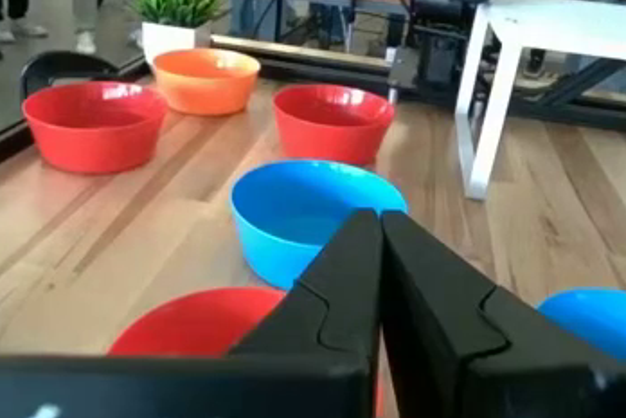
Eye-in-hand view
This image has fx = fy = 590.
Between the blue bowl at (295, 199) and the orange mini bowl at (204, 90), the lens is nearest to the blue bowl.
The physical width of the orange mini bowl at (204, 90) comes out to 4 in.
